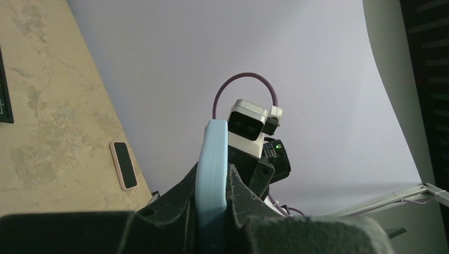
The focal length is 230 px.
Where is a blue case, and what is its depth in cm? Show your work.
Position in the image: (212, 162)
Edge pixels: (195, 185), (226, 186)
Apparent size = √((226 − 195)² + (186 − 185)²) = 31 px
True size ≈ 1.2 cm
Depth = focal length × true size / apparent size = 230 × 1.2 / 31 = 8.9 cm
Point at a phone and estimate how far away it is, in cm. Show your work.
Position in the image: (119, 148)
Edge pixels: (117, 142), (130, 189)
Apparent size = √((130 − 117)² + (189 − 142)²) = 49 px
True size ≈ 14.9 cm
Depth = focal length × true size / apparent size = 230 × 14.9 / 49 = 69.9 cm
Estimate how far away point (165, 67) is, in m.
0.766
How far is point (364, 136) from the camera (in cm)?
79.5
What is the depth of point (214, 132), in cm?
11.2
